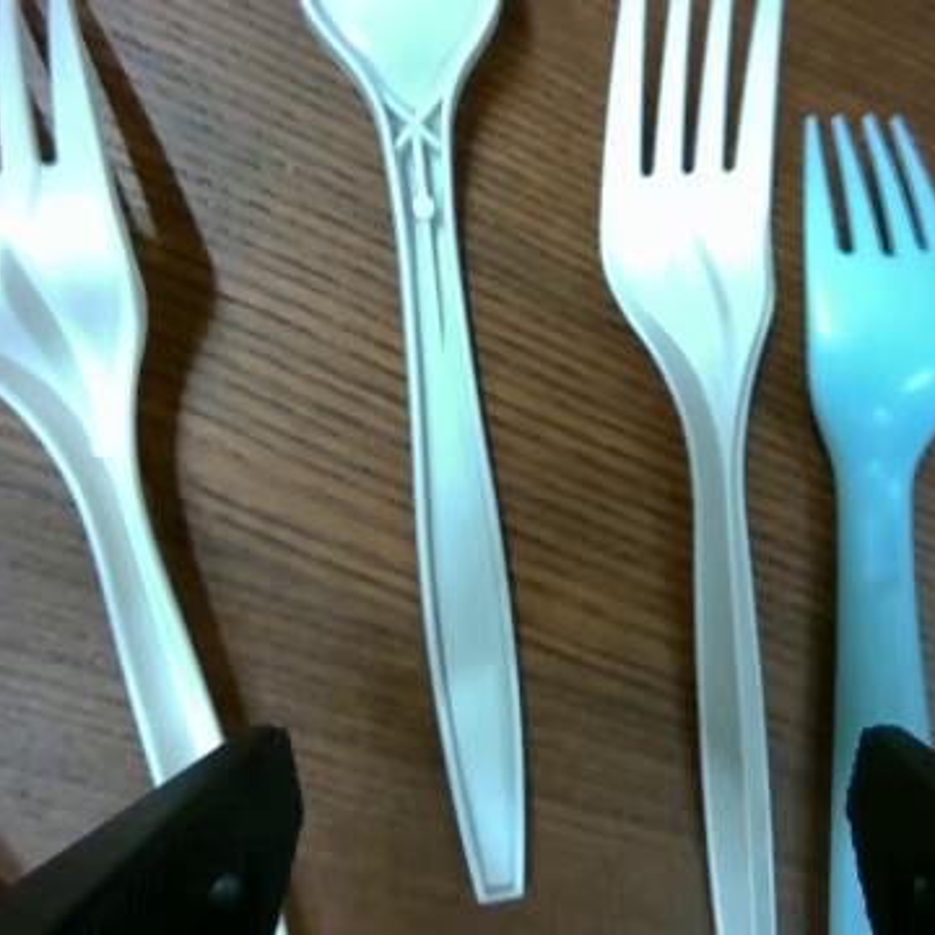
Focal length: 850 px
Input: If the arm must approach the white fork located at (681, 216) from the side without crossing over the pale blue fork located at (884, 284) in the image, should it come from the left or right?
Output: Left
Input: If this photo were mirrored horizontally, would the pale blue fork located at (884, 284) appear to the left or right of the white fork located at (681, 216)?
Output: Left
